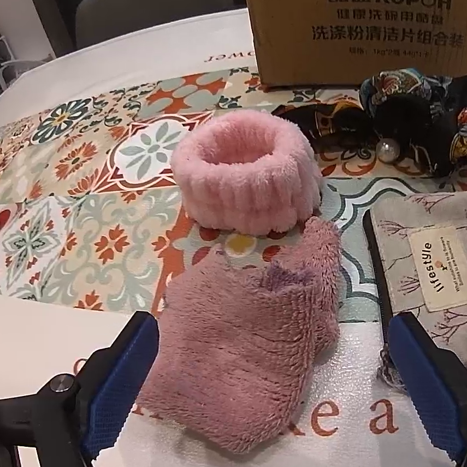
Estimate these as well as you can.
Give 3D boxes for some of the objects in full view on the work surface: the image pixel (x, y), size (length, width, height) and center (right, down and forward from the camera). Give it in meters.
1. pink fluffy headband: [253, 172], [0.074, 0.055, 0.051], [0.011, -0.030, 0.189] m

